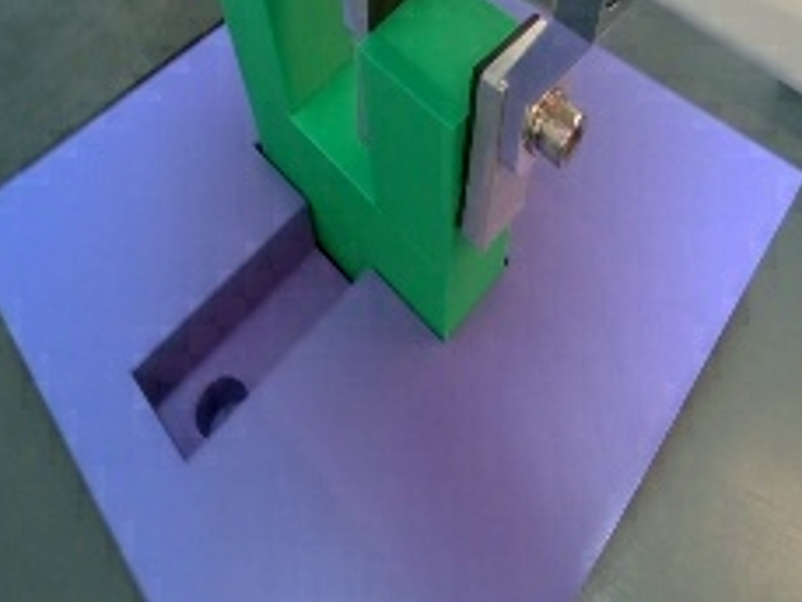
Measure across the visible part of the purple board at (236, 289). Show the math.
Actual size ≈ 23.6 cm
Edges: (26, 174), (625, 502)
Size in the image = √((625 - 26)² + (502 - 174)²) = 683 px
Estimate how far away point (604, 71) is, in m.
0.23
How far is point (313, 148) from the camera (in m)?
0.18
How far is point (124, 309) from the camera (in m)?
0.19
